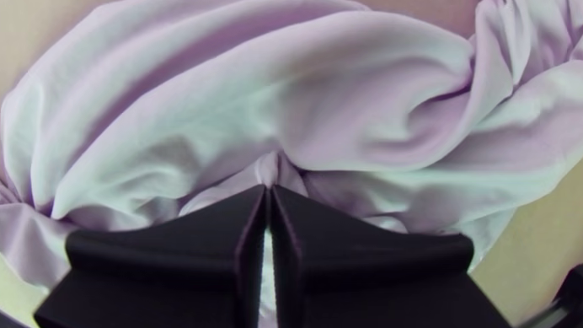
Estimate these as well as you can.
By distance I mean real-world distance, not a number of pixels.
The vector from the point at [474, 76] to the point at [193, 147] has a length of 12 centimetres.
A straight line from the point at [239, 166] to the point at [137, 155] would be 4 centimetres long.
The range from the camera to the point at [36, 73] is 10 centimetres.
